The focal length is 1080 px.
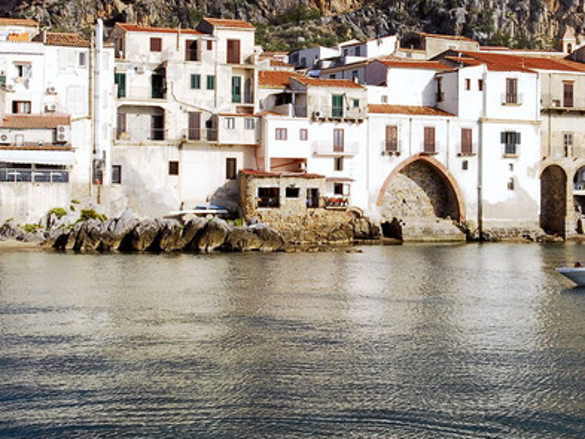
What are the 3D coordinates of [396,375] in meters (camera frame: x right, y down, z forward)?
(2.13, 3.17, 21.95)

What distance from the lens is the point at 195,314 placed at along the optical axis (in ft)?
99.2

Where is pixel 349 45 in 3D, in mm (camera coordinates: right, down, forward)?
(3942, -12113, 74274)

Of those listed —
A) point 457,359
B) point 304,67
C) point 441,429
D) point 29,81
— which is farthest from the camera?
point 304,67

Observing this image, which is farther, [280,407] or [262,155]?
[262,155]

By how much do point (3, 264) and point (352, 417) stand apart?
95.6 ft

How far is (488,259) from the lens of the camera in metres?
49.8

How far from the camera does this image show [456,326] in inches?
1128

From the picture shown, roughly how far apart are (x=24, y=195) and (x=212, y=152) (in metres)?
10.0

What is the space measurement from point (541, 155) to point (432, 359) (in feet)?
136

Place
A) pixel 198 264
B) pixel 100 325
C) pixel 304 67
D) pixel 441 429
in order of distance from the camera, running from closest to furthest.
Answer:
pixel 441 429 → pixel 100 325 → pixel 198 264 → pixel 304 67

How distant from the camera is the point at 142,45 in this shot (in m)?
58.3

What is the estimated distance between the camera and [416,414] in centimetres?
1856

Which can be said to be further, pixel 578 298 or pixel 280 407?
pixel 578 298

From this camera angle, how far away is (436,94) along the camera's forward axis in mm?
62829

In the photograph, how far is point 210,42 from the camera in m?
58.5

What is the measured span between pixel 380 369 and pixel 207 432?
6.10 meters

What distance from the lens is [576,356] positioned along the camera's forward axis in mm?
24673

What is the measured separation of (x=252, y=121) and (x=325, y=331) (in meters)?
31.5

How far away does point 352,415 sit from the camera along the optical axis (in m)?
18.4

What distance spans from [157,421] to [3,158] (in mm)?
37093

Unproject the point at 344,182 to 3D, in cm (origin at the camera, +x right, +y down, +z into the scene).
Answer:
(284, -203, 5824)

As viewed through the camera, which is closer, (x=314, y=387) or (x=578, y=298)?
(x=314, y=387)
